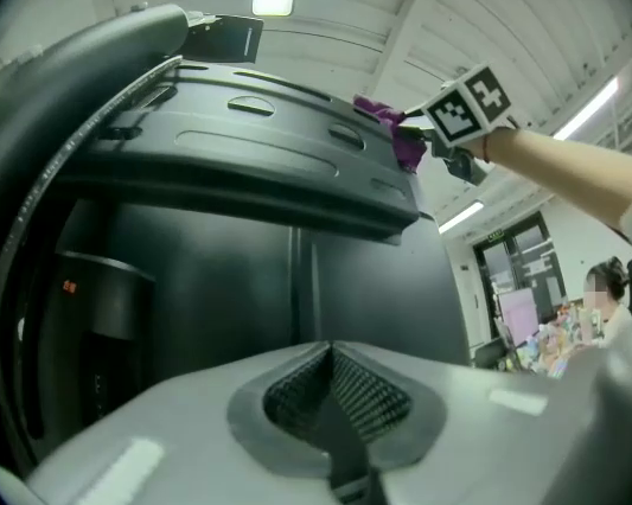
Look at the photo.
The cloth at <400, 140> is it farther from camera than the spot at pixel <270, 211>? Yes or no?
yes

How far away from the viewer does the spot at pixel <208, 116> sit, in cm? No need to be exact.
8 cm

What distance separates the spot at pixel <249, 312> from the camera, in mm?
130 mm

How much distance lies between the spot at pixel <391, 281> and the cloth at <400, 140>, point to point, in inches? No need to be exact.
11 in

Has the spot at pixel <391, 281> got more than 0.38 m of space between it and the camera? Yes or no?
no

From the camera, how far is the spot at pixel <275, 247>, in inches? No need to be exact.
6 in

